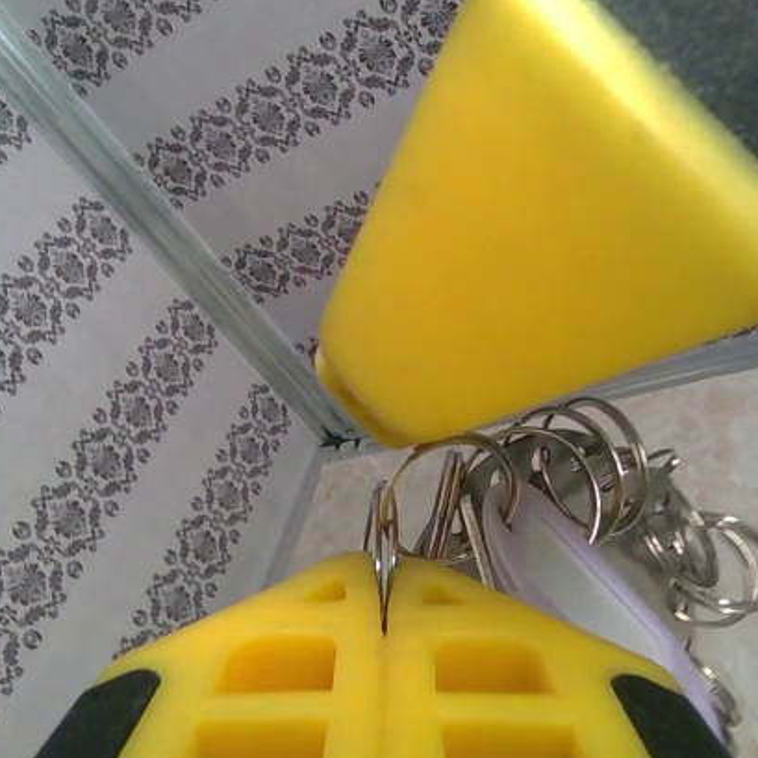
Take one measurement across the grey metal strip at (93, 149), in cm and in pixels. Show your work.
Actual size ≈ 4.8 cm
Endpoints: (74, 167), (111, 134)
Apparent size = √((111 - 74)² + (167 - 134)²) = 50 px
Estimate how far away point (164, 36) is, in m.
0.61
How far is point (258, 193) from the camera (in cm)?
70.2
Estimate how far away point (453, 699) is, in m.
0.06
